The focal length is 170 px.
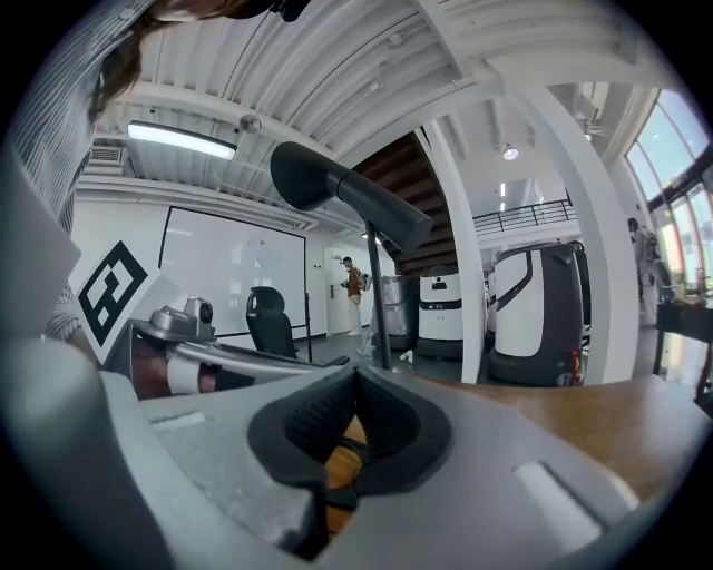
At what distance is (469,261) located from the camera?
1025mm

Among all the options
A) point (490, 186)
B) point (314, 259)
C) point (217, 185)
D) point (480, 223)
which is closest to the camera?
point (217, 185)

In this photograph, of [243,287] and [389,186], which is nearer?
[243,287]

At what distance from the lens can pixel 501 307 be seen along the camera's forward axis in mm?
1094

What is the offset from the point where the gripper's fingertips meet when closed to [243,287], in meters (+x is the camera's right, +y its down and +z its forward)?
(-0.880, -0.024, 1.052)

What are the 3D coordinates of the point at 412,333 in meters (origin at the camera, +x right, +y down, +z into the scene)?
(0.780, 0.701, 2.268)

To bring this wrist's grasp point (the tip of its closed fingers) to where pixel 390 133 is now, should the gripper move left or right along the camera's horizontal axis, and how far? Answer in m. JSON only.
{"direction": "right", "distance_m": 0.334}

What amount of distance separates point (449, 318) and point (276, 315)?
5.474ft

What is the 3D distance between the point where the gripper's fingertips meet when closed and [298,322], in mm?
1540

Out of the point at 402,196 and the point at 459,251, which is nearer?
the point at 459,251

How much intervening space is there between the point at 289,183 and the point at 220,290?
1.204 meters

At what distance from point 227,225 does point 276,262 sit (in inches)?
19.99

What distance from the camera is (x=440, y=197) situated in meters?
1.942

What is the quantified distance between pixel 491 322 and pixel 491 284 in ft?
1.529

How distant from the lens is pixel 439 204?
1966mm

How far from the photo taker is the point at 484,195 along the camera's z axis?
4627 millimetres

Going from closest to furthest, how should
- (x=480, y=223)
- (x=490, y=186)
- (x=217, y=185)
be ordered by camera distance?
(x=217, y=185), (x=490, y=186), (x=480, y=223)

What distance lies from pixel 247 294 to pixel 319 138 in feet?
6.168

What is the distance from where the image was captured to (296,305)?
1521mm

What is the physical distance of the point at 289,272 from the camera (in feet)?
4.885

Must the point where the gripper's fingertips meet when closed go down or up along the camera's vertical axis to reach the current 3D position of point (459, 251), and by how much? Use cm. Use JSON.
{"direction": "up", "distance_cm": 28.5}

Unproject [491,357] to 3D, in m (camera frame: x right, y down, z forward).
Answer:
(1.143, 0.631, 1.141)

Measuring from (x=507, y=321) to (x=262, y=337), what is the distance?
1.769 meters

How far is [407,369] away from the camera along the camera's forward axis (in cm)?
159.2

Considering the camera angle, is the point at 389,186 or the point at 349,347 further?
the point at 349,347

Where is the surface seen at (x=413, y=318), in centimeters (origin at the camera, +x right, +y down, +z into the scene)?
(81.0, 50.4, 233.0)

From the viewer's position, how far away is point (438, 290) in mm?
1778
